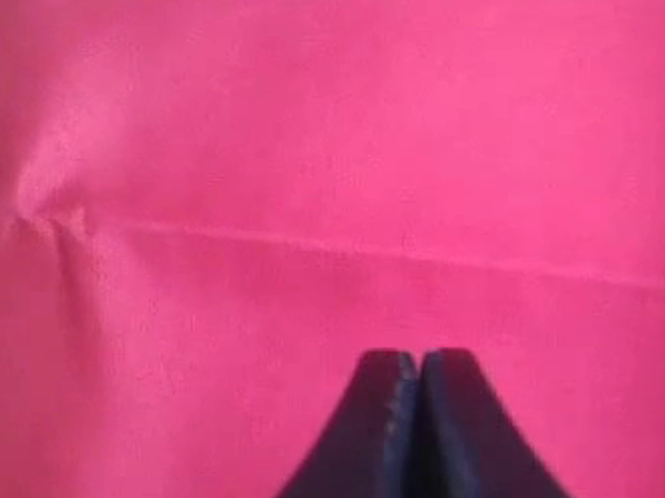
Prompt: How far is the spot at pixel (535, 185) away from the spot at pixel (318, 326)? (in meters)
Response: Approx. 0.060 metres.

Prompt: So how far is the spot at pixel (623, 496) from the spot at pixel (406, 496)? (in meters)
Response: Approx. 0.148 metres.

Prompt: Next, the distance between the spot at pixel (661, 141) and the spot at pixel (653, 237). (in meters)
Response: Approx. 0.022 metres.

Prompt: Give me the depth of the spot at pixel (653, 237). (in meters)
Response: Approx. 0.222 metres.

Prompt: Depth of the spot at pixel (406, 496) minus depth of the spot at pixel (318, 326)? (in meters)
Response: Approx. -0.142 metres.

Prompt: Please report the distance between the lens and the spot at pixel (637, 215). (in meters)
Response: Approx. 0.223 metres.

